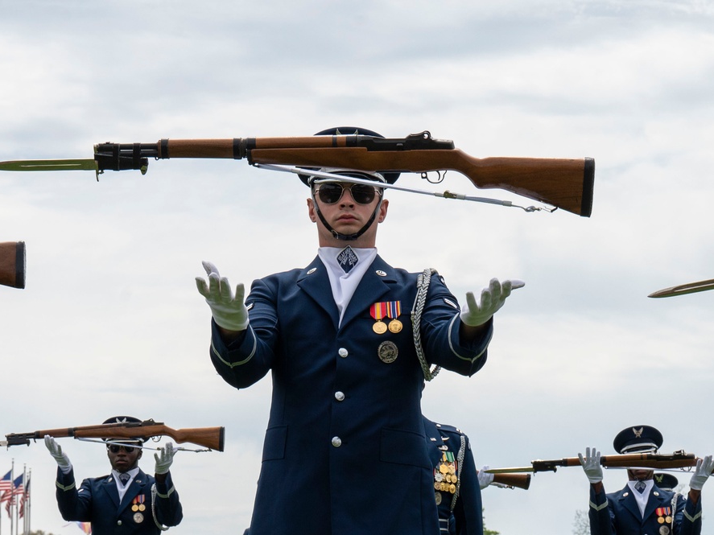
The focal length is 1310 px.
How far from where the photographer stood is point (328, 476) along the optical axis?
662cm

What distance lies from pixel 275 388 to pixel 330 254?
819mm

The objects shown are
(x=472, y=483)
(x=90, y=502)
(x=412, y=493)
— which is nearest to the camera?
(x=412, y=493)

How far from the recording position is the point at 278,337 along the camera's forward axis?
6.89 meters

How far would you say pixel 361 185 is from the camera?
7055mm

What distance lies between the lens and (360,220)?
7.09 m

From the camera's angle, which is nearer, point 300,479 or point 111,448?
point 300,479

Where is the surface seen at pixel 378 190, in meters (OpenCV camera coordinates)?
(0.12, -0.42, 7.13)

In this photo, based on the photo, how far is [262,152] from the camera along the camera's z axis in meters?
6.75

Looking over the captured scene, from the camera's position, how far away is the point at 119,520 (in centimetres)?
1607

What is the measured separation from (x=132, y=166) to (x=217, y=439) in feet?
30.6

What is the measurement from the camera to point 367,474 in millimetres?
6598

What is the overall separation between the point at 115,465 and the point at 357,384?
10487 millimetres

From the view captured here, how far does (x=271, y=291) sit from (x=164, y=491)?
8957 millimetres

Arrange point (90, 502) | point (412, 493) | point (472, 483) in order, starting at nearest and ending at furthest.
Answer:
point (412, 493), point (472, 483), point (90, 502)

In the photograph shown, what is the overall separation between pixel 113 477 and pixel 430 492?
10.5 meters

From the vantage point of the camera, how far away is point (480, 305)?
6.03 metres

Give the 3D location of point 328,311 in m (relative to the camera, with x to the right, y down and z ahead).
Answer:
(-0.15, 0.23, 6.92)

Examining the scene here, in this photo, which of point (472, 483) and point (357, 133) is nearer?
point (357, 133)

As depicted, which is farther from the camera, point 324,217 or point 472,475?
point 472,475

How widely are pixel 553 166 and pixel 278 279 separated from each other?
5.49 feet

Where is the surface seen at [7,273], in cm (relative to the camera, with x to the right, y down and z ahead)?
(-210, 3, 787)

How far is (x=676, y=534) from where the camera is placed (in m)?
16.8
